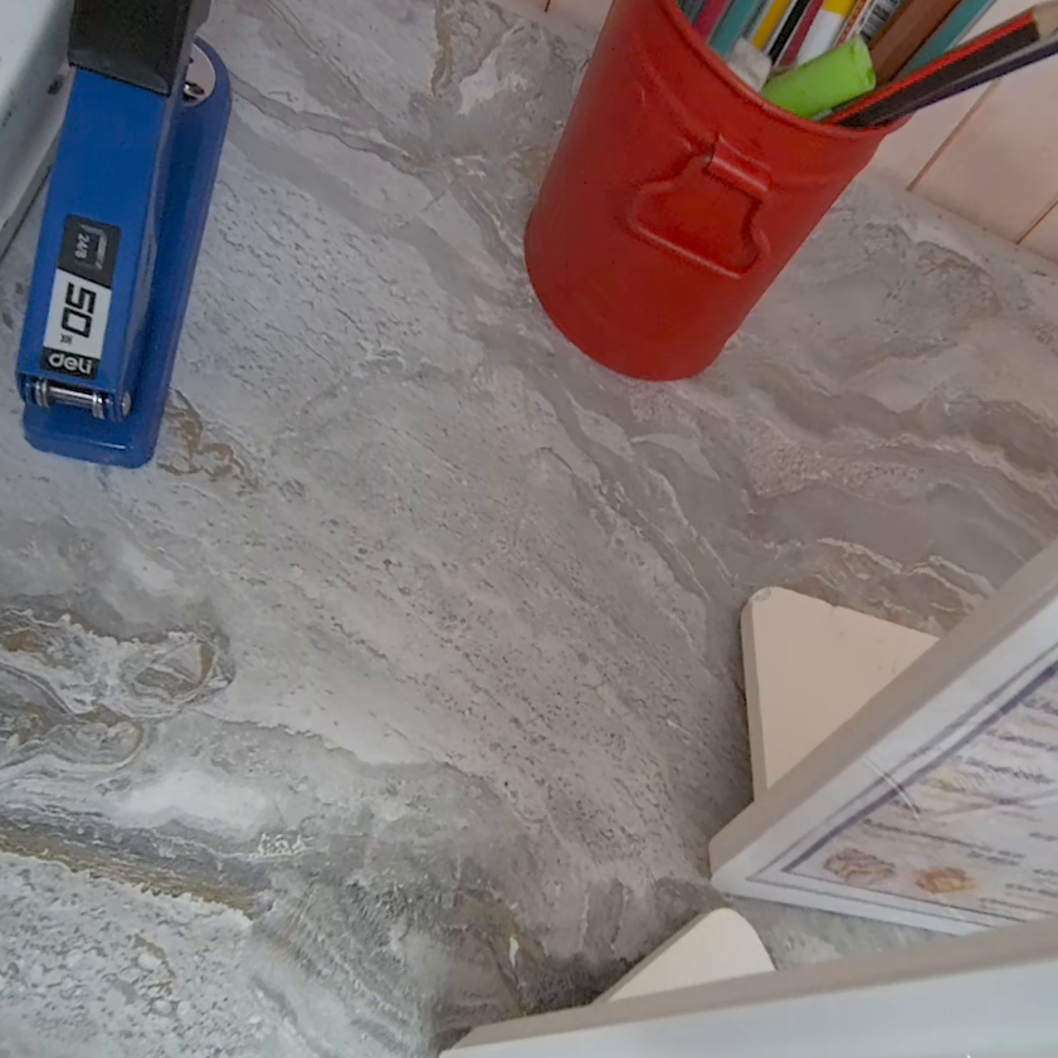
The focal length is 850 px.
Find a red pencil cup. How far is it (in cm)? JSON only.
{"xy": [688, 188], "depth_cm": 24.6}
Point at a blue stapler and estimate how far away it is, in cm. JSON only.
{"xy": [152, 87], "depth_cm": 22.7}
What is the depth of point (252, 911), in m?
0.227
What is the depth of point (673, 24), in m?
0.220
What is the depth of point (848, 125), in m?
0.234
